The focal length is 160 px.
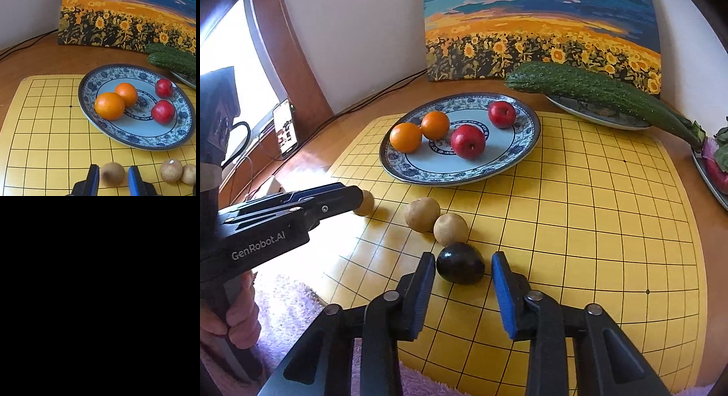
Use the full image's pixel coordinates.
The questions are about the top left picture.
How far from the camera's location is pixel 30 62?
307 mm

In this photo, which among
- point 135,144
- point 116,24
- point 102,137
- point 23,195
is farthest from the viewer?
point 116,24

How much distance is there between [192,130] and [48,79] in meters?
0.23

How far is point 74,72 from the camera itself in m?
0.28

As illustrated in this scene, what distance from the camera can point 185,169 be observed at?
0.13 metres

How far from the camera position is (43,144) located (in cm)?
15.9

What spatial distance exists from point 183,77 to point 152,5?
21.2cm

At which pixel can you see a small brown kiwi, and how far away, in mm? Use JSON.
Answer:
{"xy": [112, 175], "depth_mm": 125}

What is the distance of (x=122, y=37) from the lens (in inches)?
14.67

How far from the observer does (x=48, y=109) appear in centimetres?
19.9

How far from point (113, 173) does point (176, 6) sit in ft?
1.44

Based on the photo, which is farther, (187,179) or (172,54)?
(172,54)

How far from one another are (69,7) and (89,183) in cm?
39.2

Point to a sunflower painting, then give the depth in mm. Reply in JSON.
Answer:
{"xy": [143, 3], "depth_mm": 337}

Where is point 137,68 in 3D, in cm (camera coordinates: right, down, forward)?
(7.0, -5.5, 27.3)

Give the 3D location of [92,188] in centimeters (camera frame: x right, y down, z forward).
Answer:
(-0.4, 5.3, 8.0)

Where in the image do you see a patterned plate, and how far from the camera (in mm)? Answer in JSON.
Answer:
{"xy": [184, 131], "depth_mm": 176}

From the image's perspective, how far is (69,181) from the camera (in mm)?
130

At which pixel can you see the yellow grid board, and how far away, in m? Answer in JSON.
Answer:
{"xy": [58, 134], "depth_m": 0.171}

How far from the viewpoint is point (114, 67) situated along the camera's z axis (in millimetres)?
264

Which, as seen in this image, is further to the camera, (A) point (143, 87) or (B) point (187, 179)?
(A) point (143, 87)
